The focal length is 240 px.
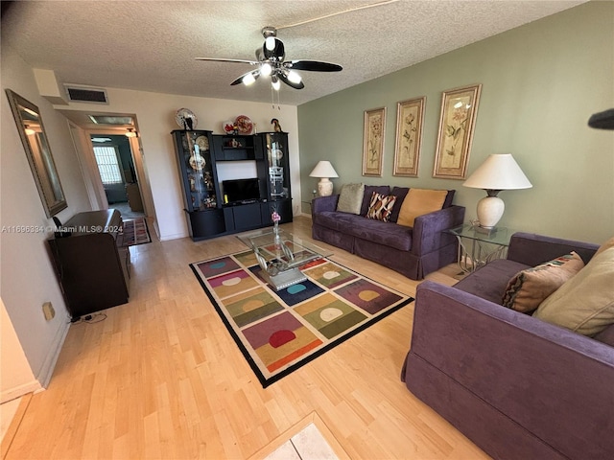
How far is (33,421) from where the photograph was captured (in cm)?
127

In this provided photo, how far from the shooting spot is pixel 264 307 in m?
2.17

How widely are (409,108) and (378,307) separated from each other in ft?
8.16

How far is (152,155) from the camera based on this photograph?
379 centimetres

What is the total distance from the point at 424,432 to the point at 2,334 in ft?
7.39

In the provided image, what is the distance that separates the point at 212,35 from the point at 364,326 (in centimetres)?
273

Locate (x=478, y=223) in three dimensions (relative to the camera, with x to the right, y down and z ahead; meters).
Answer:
(1.75, -0.06, 2.48)

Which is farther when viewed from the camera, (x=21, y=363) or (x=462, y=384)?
(x=21, y=363)

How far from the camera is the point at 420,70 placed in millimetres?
2857

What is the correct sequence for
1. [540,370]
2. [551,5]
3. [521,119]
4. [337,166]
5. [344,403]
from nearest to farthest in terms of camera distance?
1. [540,370]
2. [344,403]
3. [551,5]
4. [521,119]
5. [337,166]

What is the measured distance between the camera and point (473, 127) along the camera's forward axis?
8.33 ft

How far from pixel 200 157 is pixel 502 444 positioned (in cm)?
438

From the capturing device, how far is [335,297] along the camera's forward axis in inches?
89.6

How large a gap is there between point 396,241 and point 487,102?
1.63m

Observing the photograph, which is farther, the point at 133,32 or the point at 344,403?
the point at 133,32

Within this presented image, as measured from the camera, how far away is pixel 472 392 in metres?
1.04

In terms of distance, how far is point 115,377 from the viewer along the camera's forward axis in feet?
4.99

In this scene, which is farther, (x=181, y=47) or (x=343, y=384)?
(x=181, y=47)

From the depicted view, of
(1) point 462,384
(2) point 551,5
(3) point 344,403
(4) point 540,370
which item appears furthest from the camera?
(2) point 551,5

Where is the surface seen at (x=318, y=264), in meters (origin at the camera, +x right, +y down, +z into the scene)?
(0.13, 0.43, 2.97)

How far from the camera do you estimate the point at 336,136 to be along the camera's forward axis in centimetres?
422

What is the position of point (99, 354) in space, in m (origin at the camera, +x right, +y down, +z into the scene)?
(-1.46, 0.87, 1.71)

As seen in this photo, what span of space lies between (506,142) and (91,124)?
639 cm
